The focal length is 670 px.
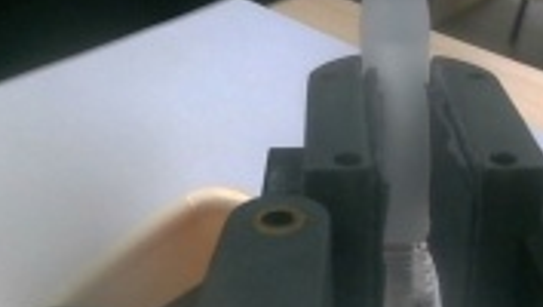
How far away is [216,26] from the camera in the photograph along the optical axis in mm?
597

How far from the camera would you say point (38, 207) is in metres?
0.414

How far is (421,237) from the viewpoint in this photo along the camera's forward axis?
90 mm

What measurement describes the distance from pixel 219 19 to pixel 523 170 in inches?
22.01

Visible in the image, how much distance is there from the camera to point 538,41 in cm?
188.5

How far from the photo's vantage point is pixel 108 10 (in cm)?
99.2

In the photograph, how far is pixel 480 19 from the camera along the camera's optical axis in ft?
6.651

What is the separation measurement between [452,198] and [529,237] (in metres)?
0.011

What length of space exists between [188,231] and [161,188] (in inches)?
7.37

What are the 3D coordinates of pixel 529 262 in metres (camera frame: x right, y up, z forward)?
(0.028, -0.012, 0.072)

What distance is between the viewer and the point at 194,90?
0.508 m

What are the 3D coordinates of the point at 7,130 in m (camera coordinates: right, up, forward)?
(-0.185, 0.018, 0.492)

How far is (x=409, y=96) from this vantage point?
3.57 inches

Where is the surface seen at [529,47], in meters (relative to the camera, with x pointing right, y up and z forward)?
(0.752, 0.306, 1.861)

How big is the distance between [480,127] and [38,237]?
35.0 centimetres

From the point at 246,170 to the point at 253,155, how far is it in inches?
0.59

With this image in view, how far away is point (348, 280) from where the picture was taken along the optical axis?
0.261ft
